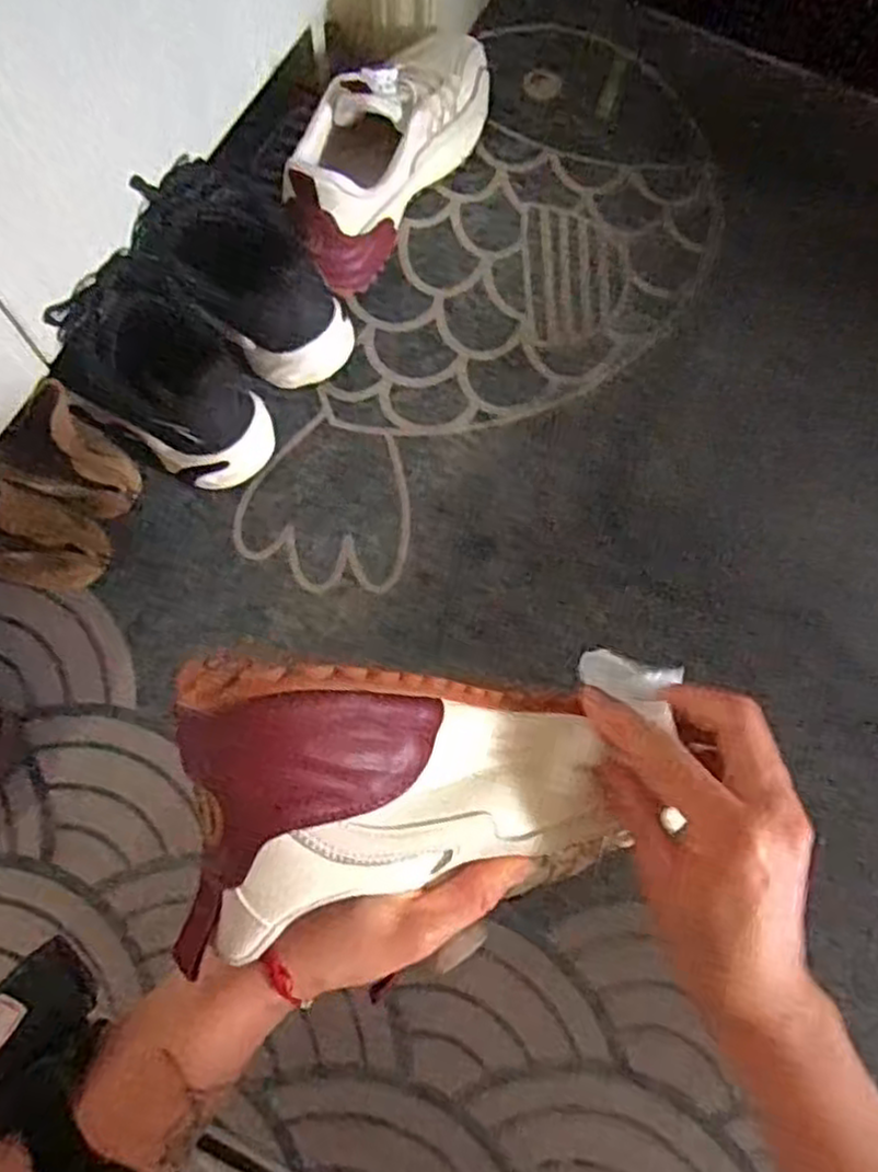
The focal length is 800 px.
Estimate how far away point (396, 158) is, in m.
0.63
